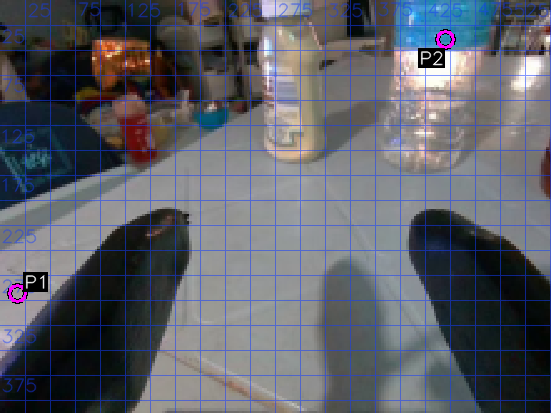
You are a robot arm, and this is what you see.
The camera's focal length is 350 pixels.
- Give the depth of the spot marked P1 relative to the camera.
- Maybe 0.210 metres.
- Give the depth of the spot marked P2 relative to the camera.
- That's 0.236 metres.
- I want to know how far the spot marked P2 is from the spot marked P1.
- I'd say 0.317 metres.
